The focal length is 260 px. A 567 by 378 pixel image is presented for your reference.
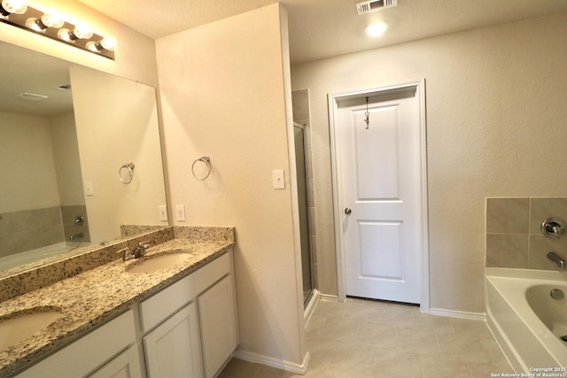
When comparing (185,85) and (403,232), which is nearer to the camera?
(185,85)

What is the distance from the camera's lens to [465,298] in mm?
2180

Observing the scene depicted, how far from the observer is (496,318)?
1944 mm

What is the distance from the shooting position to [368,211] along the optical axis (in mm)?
2475

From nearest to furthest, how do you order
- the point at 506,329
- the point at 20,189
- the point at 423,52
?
the point at 20,189
the point at 506,329
the point at 423,52

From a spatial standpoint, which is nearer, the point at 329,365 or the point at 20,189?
the point at 20,189

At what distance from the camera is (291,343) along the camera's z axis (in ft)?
5.65

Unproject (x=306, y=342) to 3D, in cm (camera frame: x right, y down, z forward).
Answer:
(17, 118, 199)

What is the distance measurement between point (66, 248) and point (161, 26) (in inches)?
58.4

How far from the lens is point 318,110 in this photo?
2.45m

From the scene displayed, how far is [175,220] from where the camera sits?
1949 millimetres

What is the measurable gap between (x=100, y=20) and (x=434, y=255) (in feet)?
9.69

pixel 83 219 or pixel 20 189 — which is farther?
pixel 83 219

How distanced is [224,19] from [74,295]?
1.73 meters

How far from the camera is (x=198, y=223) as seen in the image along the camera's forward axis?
189 cm

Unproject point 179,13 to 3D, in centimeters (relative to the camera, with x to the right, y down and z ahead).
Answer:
(-64, -108, 159)

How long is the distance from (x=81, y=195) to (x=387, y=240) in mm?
2406

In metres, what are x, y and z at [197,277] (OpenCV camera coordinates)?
(-0.48, 0.50, 1.45)

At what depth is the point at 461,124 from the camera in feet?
6.72

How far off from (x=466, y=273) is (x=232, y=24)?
2602 mm

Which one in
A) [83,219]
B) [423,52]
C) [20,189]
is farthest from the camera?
[423,52]

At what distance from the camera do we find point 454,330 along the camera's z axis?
2.05 m

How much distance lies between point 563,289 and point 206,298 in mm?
2487
